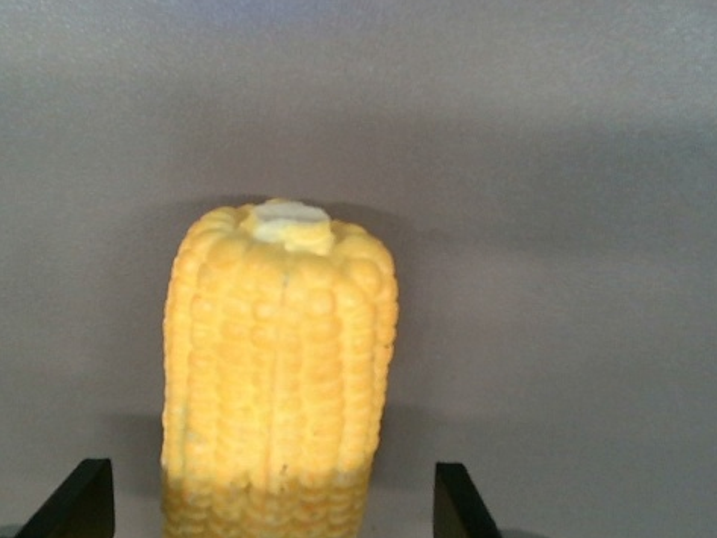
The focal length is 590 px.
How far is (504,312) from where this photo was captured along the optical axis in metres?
0.16

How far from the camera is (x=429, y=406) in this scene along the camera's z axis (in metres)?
0.17

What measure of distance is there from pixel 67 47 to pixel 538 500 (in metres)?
0.18

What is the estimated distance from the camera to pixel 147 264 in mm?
150

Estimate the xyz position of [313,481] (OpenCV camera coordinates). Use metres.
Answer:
(-0.010, 0.044, 0.123)

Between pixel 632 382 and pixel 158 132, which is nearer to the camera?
pixel 158 132

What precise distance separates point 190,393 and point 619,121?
0.379 ft

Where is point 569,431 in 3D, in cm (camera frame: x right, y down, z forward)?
(5.9, 4.5, 16.8)

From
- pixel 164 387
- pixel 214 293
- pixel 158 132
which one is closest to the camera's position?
pixel 214 293

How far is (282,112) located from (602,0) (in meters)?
0.08

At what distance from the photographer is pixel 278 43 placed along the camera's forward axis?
13.4 cm

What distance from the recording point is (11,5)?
0.424 ft

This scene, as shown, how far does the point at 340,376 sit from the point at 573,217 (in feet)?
0.24

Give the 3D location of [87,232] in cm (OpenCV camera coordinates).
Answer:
(-7.0, -0.9, 14.7)

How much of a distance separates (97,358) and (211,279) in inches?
2.63

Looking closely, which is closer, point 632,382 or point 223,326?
point 223,326

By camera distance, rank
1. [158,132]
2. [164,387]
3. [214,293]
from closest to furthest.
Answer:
1. [214,293]
2. [158,132]
3. [164,387]

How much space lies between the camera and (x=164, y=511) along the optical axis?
0.13 metres

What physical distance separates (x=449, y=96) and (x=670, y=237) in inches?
2.61

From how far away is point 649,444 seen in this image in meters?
0.17

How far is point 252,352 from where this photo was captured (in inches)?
4.43

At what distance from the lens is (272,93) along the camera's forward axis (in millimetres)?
137

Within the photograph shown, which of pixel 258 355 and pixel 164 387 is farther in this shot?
pixel 164 387
